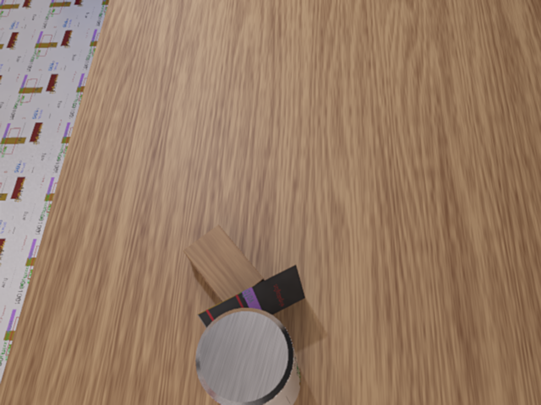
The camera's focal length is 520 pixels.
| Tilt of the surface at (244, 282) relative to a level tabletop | 0° |
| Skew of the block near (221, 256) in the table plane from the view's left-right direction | 52° |
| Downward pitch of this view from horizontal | 61° |
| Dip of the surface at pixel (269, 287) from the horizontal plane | 80° |
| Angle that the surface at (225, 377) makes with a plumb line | 90° |
